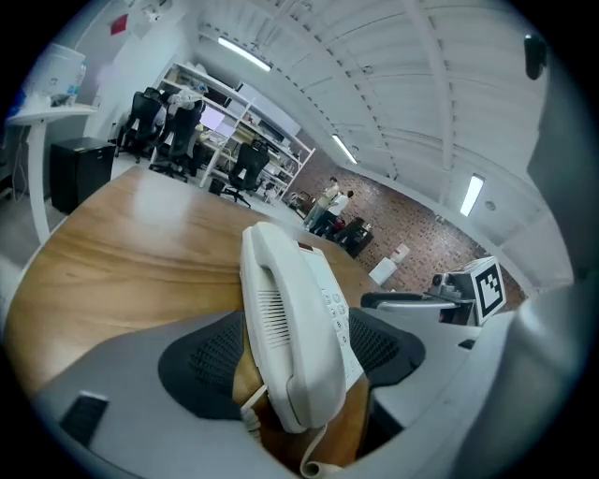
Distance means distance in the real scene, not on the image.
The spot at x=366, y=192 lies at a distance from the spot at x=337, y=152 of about 1.66 m.
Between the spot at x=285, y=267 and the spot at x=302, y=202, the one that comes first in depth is the spot at x=285, y=267.
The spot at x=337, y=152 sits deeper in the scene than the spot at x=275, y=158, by 1.08 m.
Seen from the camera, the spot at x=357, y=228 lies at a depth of 2.67 m.
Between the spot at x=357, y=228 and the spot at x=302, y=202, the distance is 2.94 m.
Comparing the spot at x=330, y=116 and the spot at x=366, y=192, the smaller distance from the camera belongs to the spot at x=330, y=116.
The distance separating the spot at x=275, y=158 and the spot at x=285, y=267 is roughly 3.52 m.
